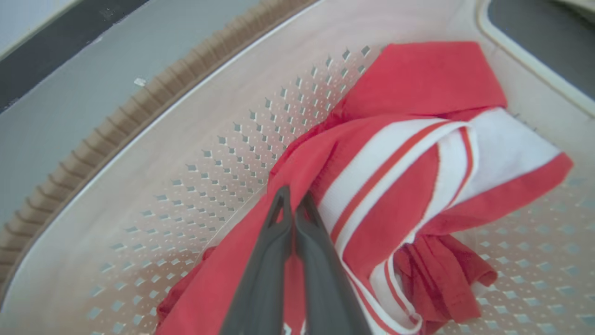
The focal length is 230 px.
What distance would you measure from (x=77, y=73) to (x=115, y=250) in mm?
327

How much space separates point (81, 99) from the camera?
0.30 metres

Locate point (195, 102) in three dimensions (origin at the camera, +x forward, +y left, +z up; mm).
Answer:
(114, 51, 30)

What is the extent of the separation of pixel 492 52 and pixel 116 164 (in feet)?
0.64

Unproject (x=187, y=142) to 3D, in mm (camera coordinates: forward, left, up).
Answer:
(129, 63, 11)

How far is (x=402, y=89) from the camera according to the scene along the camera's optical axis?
0.14 m

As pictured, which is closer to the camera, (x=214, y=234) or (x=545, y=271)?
(x=545, y=271)

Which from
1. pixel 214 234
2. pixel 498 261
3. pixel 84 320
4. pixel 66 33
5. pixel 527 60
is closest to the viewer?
pixel 527 60

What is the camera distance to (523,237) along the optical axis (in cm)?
13.9

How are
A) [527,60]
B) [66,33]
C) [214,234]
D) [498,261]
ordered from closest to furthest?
[527,60] < [498,261] < [214,234] < [66,33]

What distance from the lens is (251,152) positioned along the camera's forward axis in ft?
0.60

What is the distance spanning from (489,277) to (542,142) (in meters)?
0.11

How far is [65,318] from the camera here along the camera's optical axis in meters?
0.12

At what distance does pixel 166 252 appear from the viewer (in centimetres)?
18.1

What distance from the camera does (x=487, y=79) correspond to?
11.8 centimetres

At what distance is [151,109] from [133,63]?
292mm

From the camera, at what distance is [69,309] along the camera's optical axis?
0.12m

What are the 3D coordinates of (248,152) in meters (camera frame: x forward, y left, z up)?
(0.180, 0.038, 0.007)

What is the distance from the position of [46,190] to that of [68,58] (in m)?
0.35

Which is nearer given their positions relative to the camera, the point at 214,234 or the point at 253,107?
the point at 253,107

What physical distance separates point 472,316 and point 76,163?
24.5 centimetres

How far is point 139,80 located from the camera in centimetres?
30.0

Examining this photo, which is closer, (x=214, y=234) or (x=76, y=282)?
(x=76, y=282)
